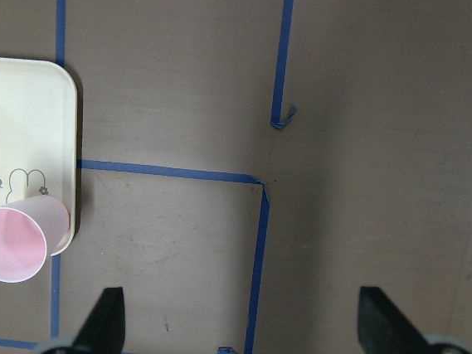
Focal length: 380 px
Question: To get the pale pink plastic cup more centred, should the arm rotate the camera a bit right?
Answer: no

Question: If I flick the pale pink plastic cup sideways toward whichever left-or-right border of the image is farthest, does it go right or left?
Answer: right

